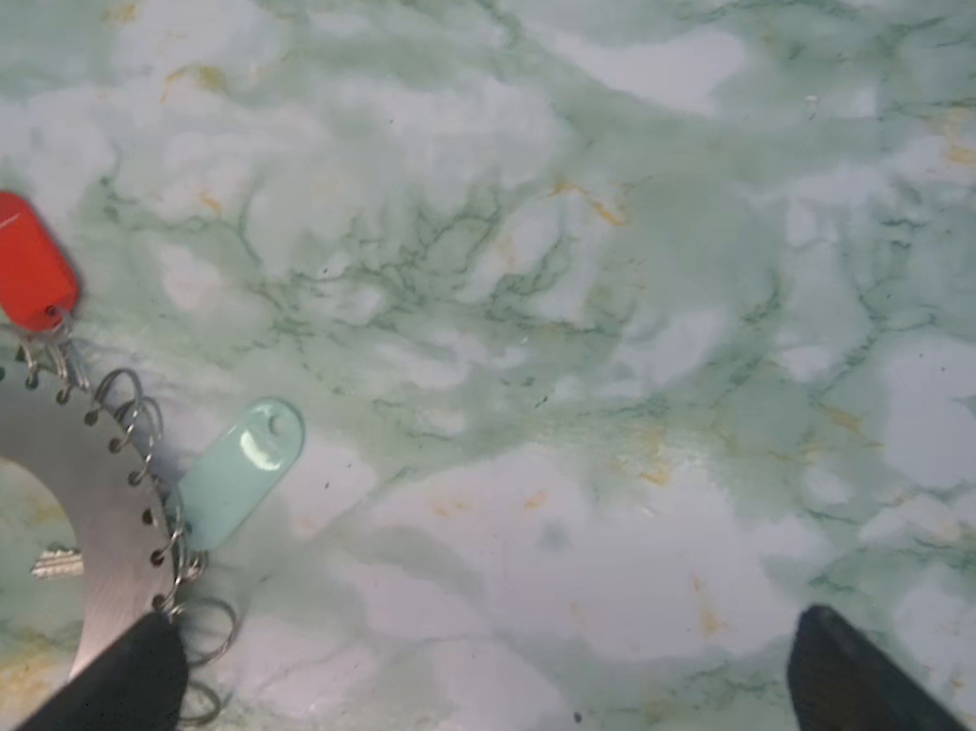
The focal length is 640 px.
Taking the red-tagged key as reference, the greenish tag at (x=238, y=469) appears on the right side in the photo.
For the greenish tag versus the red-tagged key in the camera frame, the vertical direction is down.
